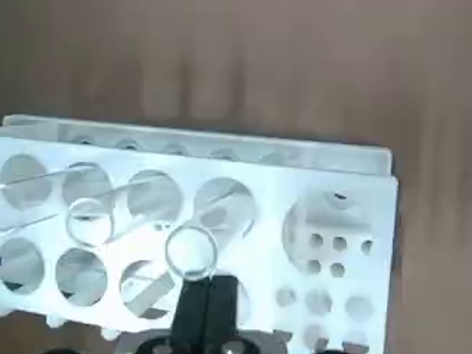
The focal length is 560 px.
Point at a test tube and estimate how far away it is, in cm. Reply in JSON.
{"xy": [224, 208], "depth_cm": 20.3}
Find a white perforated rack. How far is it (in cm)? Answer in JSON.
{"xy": [113, 278], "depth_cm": 21.1}
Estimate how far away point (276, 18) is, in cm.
29.3
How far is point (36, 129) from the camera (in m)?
0.314
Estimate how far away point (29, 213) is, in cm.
22.2
